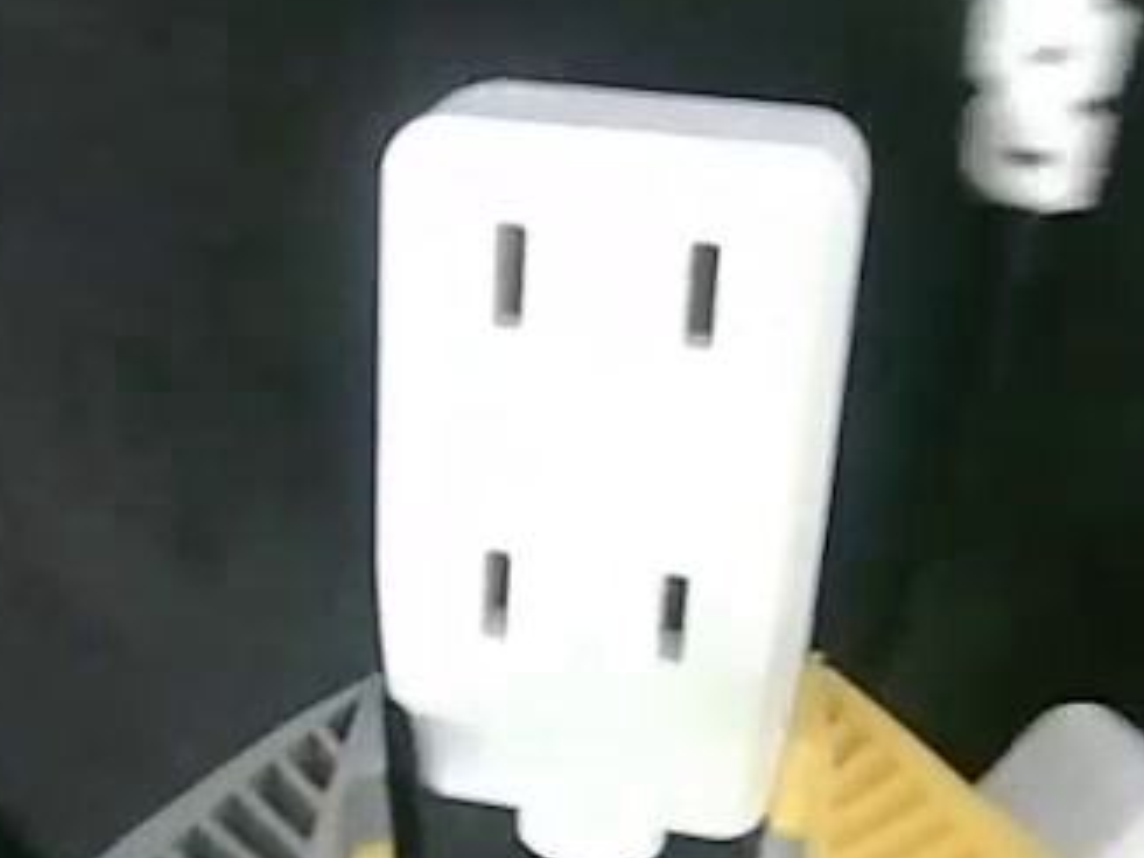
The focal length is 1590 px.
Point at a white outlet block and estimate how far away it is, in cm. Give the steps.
Location: (620, 267)
Opposite edges: (378, 458), (828, 498)
Apparent size = sqrt((828 - 378)^2 + (498 - 458)^2) = 452 px
Actual size ≈ 3.2 cm
Depth = focal length * actual size / apparent size = 1590 * 3.2 / 452 = 11.3 cm
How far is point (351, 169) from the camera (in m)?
0.128
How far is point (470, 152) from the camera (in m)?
0.104
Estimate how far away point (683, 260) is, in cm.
10.3
